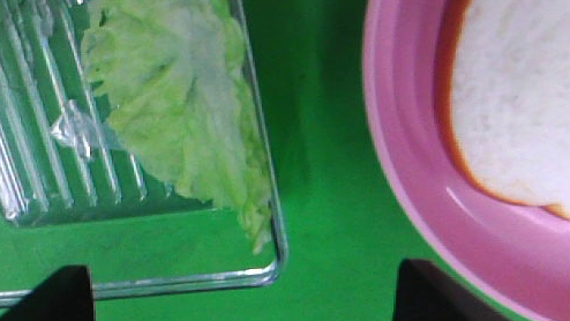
1. Which way across the photo must the round pink plate at 541,264 be dragged so that it reaches the lettuce leaf at 163,40? Answer right or left.
left
2. Answer left or right: which side of the bread slice at 524,62 is the hand on in the photo?
left
